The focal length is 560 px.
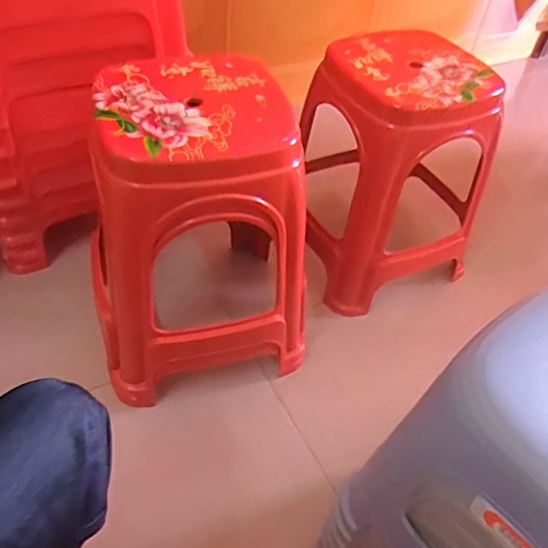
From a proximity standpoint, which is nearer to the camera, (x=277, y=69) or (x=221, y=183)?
(x=221, y=183)

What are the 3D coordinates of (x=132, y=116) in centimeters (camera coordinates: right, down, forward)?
(-17.7, -19.7, 69.6)

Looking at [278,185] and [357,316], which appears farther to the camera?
[357,316]

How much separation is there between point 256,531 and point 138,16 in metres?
0.808

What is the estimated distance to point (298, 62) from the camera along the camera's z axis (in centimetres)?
162.6

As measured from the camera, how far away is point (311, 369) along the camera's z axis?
98.7 centimetres

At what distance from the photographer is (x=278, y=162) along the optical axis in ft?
2.296

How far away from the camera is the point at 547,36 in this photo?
196.4 centimetres

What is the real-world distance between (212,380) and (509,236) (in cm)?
118.9

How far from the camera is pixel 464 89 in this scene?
90.2 cm

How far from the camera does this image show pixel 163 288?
4.132ft

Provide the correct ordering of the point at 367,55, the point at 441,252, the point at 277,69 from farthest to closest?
the point at 277,69 > the point at 441,252 > the point at 367,55

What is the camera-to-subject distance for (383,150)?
0.897 m

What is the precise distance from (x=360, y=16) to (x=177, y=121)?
44.91 inches

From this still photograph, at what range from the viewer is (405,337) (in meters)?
1.126

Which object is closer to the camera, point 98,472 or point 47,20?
point 98,472

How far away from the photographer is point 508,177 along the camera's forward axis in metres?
1.801

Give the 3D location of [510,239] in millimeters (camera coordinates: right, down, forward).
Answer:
(735, -106, 1733)

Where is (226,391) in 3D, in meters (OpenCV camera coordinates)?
(-0.081, 0.199, 0.945)

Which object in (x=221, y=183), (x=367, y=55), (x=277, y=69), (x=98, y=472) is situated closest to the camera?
(x=98, y=472)

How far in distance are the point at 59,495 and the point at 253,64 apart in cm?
59.7

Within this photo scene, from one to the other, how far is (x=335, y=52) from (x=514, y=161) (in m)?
1.093

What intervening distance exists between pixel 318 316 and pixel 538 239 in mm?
966
